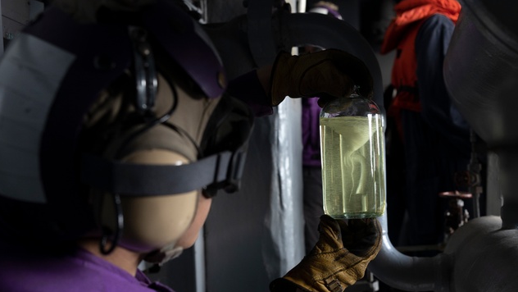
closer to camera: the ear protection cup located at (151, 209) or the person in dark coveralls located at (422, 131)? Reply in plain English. the ear protection cup
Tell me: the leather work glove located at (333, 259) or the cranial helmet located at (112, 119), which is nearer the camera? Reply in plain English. Going with the cranial helmet.
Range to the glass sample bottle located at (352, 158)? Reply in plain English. Approximately 127.2 centimetres.
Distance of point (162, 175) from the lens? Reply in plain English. The camera is 70.1 centimetres from point (162, 175).
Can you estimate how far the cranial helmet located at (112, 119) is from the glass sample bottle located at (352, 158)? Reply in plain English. It's about 61.6 centimetres.
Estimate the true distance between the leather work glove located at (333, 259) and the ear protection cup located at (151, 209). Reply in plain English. About 33.2 centimetres, straight-line.
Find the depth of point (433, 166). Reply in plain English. 214.4 centimetres or so.
